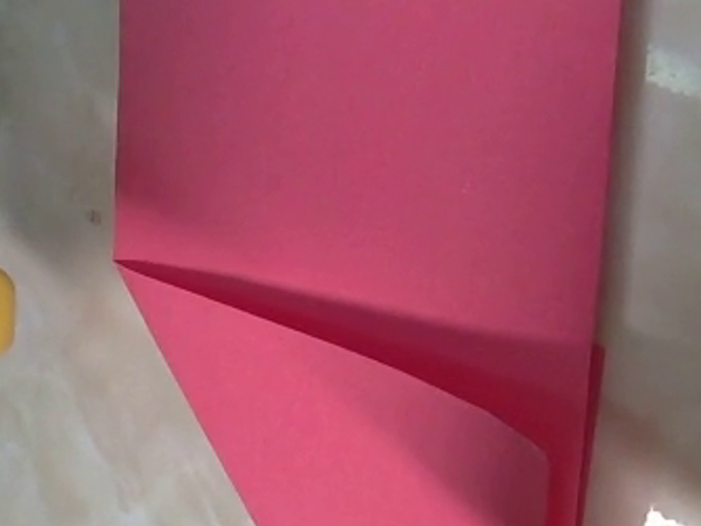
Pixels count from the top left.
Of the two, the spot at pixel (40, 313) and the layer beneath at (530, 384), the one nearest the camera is the layer beneath at (530, 384).
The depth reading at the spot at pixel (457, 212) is 13 cm.
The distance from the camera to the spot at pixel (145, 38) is 17 cm.
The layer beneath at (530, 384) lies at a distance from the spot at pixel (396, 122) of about 5 cm.
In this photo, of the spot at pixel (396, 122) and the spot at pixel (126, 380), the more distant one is the spot at pixel (126, 380).
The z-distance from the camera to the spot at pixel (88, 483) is 20 cm.
